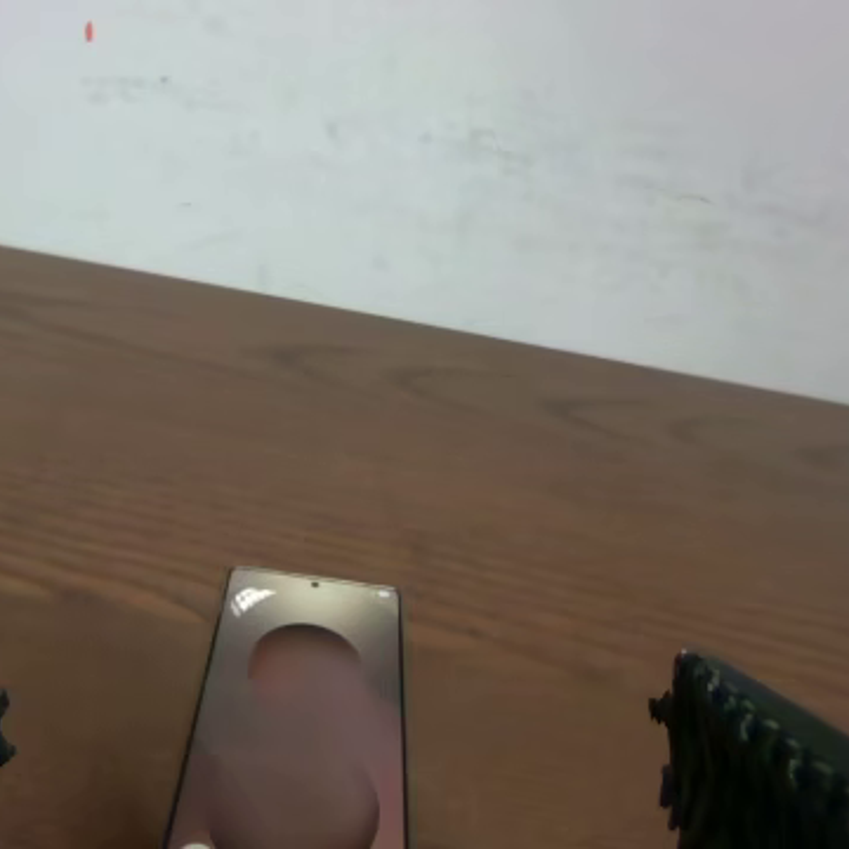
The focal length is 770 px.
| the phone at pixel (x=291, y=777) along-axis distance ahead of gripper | 5 in. |
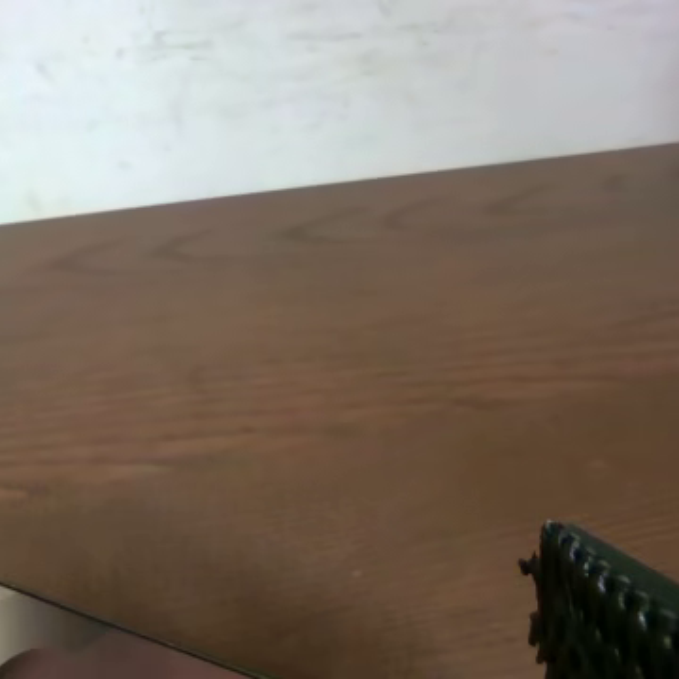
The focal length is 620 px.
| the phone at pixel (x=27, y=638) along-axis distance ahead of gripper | 4 in. |
